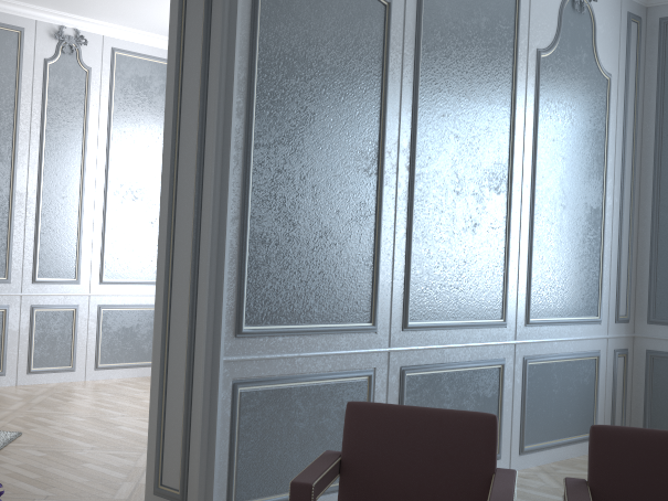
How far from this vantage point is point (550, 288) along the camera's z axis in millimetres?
5314

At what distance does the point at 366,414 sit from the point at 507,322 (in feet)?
7.25

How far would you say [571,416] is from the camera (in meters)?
5.52

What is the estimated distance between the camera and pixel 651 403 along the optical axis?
19.6ft

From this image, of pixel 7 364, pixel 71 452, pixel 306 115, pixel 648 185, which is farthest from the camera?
pixel 7 364

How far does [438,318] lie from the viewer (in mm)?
4569

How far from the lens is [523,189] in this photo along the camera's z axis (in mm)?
5087

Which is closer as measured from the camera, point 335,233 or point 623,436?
point 623,436

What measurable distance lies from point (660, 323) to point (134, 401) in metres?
3.40

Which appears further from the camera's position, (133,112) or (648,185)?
(133,112)

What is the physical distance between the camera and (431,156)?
4485mm

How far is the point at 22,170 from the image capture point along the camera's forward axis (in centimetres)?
694

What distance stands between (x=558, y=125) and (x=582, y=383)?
4.78ft

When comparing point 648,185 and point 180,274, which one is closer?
point 180,274

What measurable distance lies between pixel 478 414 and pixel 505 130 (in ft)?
7.73

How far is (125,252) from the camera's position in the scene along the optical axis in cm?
764

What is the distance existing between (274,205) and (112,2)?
142 inches

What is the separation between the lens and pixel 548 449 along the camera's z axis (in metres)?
5.36

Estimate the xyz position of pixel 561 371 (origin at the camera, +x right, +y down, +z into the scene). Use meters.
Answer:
(1.23, 0.66, 5.43)

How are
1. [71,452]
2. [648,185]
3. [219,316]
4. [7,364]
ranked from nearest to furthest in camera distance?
[219,316], [71,452], [648,185], [7,364]

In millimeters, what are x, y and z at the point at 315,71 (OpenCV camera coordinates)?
(-76, -715, 3889)

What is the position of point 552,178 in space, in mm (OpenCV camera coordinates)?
(1162, -387, 5298)

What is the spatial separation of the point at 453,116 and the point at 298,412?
5.29 ft
